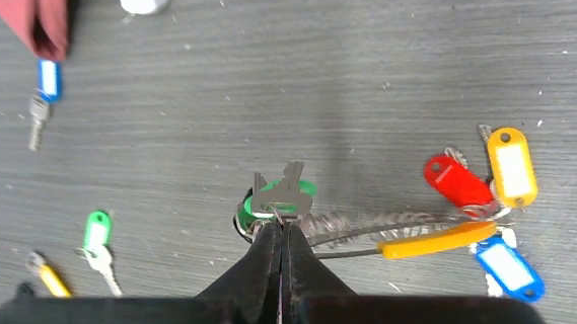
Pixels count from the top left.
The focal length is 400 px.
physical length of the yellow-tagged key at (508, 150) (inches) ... 1.9
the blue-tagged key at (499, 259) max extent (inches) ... 1.8
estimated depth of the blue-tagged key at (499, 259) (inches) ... 9.6
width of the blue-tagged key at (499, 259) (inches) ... 0.8
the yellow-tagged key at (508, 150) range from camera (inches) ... 9.2
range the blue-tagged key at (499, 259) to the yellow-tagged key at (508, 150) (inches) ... 2.6
